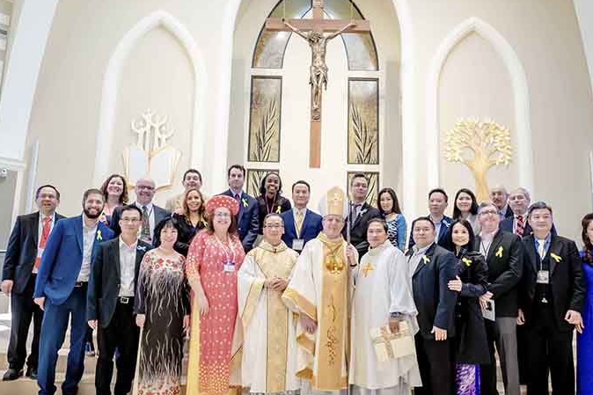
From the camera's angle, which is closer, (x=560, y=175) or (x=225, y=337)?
(x=225, y=337)

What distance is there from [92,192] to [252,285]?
1.28 m

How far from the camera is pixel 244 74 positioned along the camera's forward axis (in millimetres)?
8926

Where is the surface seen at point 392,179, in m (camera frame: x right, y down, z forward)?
(1.61, -0.31, 8.50)

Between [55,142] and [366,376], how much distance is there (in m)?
6.37

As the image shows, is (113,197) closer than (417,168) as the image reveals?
Yes

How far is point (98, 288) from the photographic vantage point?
3.34 m

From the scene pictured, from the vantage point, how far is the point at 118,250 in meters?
3.38

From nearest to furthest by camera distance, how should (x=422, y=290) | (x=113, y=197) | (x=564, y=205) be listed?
(x=422, y=290), (x=113, y=197), (x=564, y=205)

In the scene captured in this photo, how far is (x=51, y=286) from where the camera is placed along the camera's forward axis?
3.45 metres

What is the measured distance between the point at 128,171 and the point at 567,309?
20.6ft

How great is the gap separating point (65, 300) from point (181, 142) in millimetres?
4737

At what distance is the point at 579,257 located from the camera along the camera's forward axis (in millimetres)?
3309

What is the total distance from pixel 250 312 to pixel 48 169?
5.58 meters

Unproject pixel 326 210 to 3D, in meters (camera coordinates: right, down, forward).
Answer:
(0.22, 0.09, 3.62)

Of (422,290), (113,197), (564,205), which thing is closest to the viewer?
(422,290)

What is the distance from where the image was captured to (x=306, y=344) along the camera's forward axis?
3384 mm

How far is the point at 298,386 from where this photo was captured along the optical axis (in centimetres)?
340

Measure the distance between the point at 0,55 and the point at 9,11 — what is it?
0.72 meters

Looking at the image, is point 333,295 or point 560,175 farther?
point 560,175

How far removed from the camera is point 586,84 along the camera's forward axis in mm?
7935

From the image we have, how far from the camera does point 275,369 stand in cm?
337

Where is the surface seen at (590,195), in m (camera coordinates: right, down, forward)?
(4.50, -0.03, 7.70)
